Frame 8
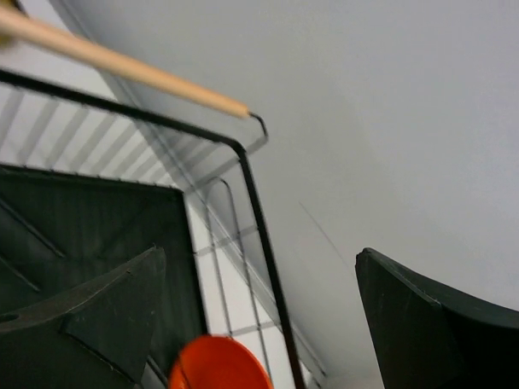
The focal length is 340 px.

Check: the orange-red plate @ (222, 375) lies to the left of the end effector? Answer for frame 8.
yes
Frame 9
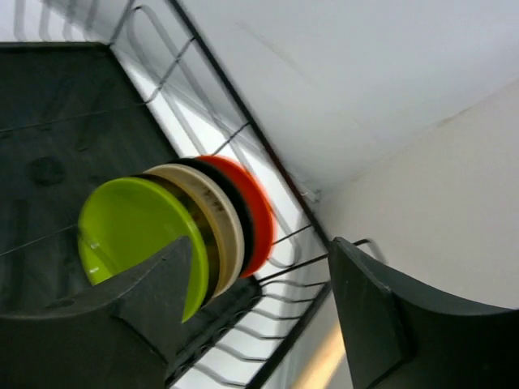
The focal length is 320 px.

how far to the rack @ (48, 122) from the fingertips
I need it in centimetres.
35.3 cm
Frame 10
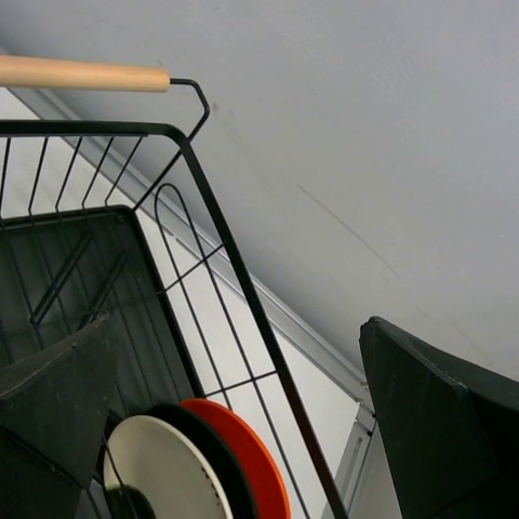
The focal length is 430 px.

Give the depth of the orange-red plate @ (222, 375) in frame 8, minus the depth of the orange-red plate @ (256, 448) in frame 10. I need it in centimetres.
6.7 cm
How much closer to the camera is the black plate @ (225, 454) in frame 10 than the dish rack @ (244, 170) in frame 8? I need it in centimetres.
12.2 cm
